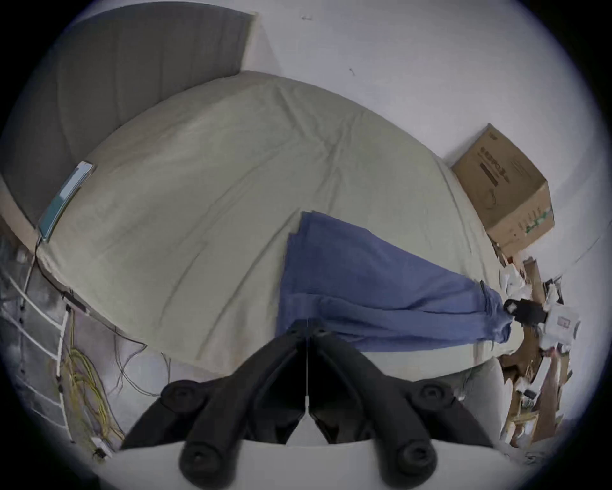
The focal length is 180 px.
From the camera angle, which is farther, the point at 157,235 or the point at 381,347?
the point at 381,347

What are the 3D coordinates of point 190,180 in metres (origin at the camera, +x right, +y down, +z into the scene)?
(-0.164, -0.093, 0.212)

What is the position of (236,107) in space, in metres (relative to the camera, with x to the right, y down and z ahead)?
(-0.178, -0.354, 0.352)

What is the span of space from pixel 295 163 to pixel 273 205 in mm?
109

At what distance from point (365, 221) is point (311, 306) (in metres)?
0.164

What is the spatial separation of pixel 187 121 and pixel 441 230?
64.2 cm

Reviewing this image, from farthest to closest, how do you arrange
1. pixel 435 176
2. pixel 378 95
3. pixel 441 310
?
1. pixel 378 95
2. pixel 435 176
3. pixel 441 310

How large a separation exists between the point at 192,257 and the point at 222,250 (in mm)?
35

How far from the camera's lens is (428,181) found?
0.510 m

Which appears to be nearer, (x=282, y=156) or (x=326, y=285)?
(x=326, y=285)

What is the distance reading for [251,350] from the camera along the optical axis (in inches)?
6.04

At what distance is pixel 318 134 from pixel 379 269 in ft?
1.117

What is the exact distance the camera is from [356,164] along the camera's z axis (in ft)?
1.189

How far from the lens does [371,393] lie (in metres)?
0.045

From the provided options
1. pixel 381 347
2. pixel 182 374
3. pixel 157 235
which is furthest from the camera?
pixel 381 347

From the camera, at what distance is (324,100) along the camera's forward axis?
58.6 cm

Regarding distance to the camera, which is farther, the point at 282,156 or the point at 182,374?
the point at 282,156

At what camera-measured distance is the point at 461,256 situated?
36.3 cm

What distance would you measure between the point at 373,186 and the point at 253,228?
0.258m

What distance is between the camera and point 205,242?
18.4 centimetres

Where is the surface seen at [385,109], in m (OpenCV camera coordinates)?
(0.459, -0.788, 0.789)

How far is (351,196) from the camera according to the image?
0.978 ft

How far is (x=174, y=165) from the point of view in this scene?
21.4cm
